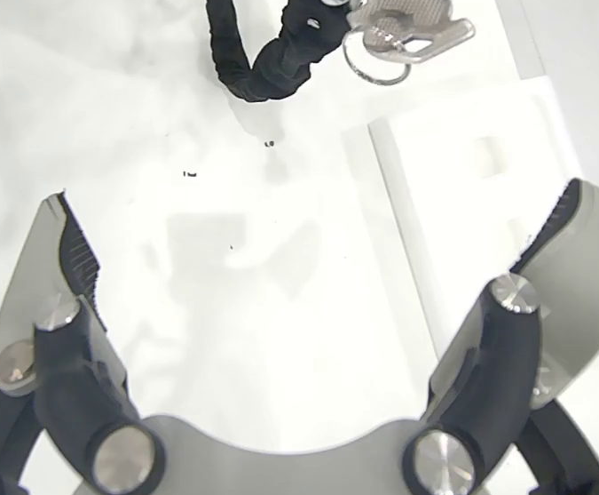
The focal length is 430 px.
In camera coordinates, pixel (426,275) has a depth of 411 millimetres.
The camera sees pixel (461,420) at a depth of 72 millimetres.
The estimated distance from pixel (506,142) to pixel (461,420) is 423 millimetres.
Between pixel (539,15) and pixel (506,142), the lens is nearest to pixel (506,142).
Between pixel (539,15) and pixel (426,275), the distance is 1215 millimetres.
